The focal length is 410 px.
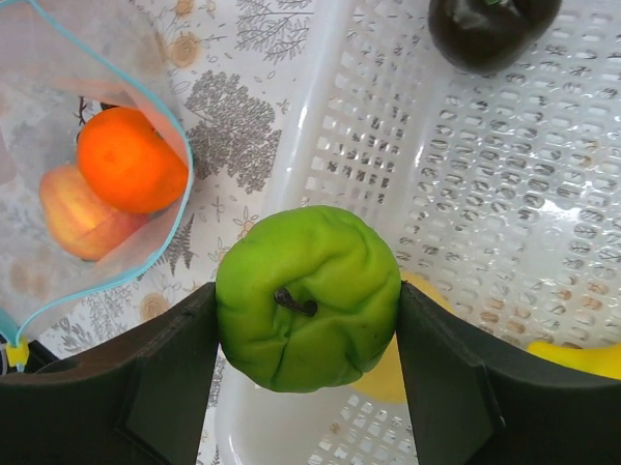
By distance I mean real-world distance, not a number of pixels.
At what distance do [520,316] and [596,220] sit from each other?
7.0 centimetres

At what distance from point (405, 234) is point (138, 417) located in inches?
8.75

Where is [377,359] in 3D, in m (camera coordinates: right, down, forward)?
(0.022, 0.042, 0.134)

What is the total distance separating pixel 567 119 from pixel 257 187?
215 mm

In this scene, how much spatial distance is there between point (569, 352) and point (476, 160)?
0.12 meters

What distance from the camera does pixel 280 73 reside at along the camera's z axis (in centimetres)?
31.5

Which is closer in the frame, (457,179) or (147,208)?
(457,179)

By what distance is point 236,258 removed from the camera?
0.418 ft

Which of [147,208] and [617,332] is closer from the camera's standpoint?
[617,332]

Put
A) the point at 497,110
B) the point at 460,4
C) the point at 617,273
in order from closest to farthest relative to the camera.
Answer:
the point at 460,4 → the point at 617,273 → the point at 497,110

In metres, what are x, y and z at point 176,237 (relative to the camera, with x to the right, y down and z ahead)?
(-0.120, 0.005, 0.366)

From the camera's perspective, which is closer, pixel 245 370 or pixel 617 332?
pixel 245 370

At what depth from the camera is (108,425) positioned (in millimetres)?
65

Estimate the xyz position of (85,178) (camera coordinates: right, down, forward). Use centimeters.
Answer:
(-14.9, -3.6, 27.0)

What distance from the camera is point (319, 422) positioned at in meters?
0.25

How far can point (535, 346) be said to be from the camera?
0.23 meters

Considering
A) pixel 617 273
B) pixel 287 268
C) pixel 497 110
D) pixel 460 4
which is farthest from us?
pixel 497 110

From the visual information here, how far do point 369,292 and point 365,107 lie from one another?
128 mm

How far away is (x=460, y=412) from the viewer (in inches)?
3.19

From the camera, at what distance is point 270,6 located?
1.041ft

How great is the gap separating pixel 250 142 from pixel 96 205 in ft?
0.40

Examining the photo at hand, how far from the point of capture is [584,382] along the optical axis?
6.0 centimetres

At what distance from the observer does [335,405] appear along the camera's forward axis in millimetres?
272
